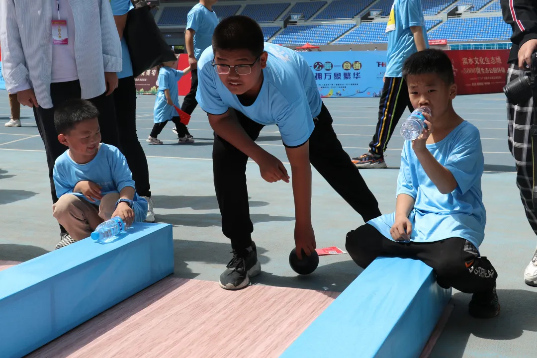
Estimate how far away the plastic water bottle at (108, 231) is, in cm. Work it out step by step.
Edge pixels: (94, 241), (121, 218)
Actual size ≈ 16.5 cm
Size in the image = √((121 - 94)² + (241 - 218)²) = 35 px
Focal length ≈ 570 px
Distance from the camera = focal length · actual size / size in the image = 570 · 16.5 / 35 = 268.7 cm
